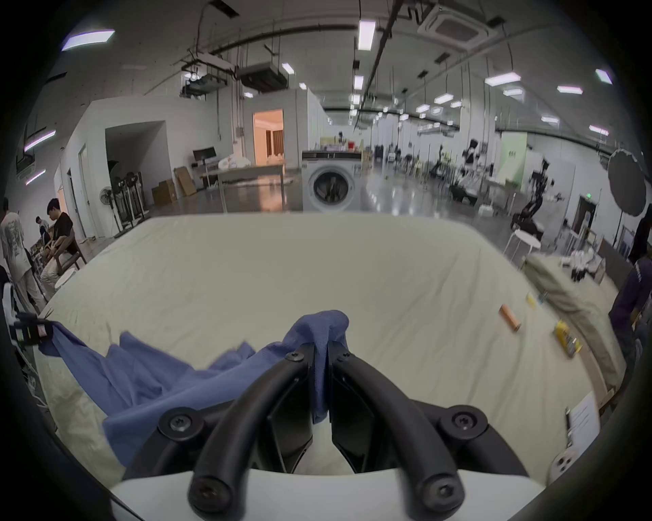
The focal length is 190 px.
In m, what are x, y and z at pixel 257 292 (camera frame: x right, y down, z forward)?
(-0.156, 0.071, 0.415)

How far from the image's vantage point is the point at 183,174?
4143mm

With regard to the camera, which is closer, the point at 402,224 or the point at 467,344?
the point at 467,344

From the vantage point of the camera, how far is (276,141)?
6065mm

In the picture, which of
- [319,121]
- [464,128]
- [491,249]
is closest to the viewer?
[491,249]

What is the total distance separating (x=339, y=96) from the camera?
5579 millimetres

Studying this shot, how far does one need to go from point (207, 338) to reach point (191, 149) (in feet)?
21.47

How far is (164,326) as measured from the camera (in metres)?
0.31

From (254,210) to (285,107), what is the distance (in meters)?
4.96

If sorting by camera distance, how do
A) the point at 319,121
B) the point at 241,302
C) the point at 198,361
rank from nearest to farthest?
the point at 198,361
the point at 241,302
the point at 319,121

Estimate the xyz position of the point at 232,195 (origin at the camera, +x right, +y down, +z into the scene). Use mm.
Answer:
(-2160, -1519, 3949)

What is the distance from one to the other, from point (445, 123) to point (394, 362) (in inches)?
336.41

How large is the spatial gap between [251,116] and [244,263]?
289.65 inches

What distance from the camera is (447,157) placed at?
19.327 feet

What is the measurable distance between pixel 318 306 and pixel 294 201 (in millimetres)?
3017

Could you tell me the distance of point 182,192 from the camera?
430.8cm

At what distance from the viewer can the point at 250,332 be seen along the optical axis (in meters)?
0.32

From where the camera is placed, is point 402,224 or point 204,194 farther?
point 204,194

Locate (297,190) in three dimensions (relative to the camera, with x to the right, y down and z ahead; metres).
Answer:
(-0.618, -1.539, 4.015)

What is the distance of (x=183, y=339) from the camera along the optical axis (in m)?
0.29

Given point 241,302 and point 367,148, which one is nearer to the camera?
point 241,302

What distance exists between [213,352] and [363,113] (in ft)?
26.11

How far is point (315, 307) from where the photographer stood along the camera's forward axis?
1.254 feet
